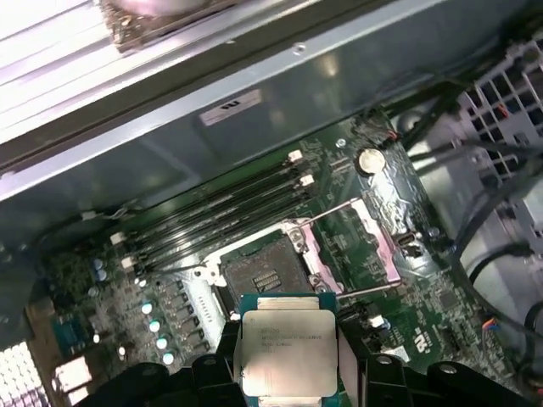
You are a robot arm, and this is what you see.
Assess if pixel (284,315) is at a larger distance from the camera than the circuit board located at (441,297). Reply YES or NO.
NO

